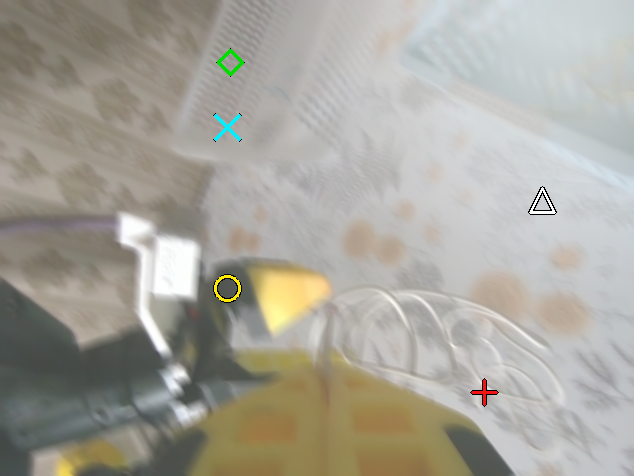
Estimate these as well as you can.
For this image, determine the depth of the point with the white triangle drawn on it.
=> 27.9 centimetres, roughly.
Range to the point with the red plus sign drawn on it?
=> Close to 27.1 centimetres.
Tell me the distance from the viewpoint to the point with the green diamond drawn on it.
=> It's about 54.7 centimetres away.
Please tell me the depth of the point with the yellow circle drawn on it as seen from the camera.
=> 28.3 centimetres from the camera.
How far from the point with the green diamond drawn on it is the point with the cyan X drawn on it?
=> Looks like 8.9 centimetres.
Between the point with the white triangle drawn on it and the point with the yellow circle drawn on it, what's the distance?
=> Just about 23.8 centimetres.
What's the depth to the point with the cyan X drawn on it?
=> The point with the cyan X drawn on it sits about 56.1 centimetres away.
